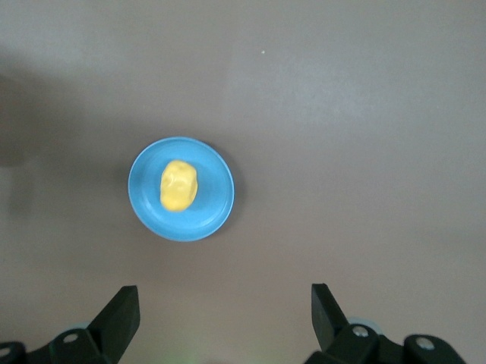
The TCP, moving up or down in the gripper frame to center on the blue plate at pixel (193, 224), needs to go 6.7cm down.
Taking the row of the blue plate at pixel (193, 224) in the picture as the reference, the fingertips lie below it.
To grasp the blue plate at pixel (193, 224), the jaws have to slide left.
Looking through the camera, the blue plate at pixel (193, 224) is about 57.0cm away.
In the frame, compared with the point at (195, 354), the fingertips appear higher.
